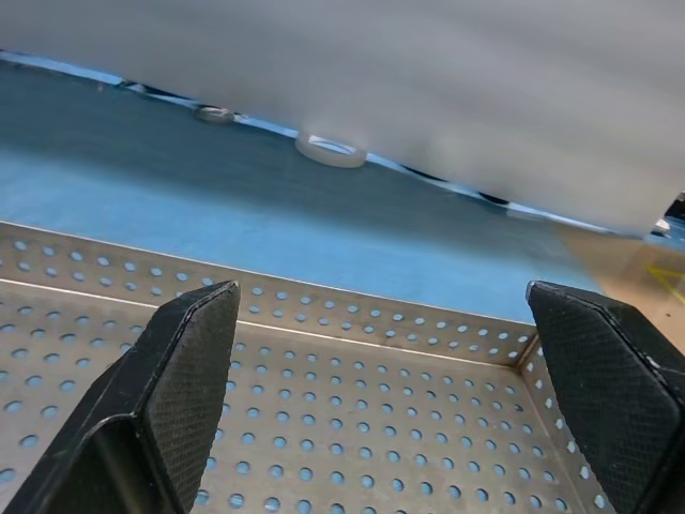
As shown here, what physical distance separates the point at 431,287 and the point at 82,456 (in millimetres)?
316

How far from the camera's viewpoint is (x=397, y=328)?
274 mm

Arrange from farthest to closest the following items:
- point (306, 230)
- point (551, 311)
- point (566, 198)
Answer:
point (566, 198), point (306, 230), point (551, 311)

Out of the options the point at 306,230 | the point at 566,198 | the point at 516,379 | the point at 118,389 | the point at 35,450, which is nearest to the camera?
the point at 118,389

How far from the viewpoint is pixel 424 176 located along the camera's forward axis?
1.851ft

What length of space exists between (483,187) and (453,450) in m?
0.414

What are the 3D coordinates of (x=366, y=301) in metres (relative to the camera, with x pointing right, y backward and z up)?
(0.021, -0.266, -0.025)

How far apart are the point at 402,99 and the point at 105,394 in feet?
1.674

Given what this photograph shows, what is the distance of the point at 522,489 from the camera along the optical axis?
21.3 cm

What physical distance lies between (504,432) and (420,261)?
169 millimetres

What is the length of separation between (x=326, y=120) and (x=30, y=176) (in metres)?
0.328

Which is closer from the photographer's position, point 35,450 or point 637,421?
point 637,421

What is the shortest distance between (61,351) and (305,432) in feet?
0.426

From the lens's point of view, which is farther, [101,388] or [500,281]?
[500,281]

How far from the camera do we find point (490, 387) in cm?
27.3

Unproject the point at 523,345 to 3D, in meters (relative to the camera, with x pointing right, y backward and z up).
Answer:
(0.131, -0.286, -0.057)

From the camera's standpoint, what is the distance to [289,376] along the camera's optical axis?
239 millimetres

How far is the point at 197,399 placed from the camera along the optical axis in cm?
7.5

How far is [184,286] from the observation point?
10.16 inches

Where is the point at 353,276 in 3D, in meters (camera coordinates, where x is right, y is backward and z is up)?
(0.017, -0.332, -0.012)

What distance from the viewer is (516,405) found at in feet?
0.864

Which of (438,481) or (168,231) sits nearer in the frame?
(438,481)

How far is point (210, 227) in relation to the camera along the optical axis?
1.103ft
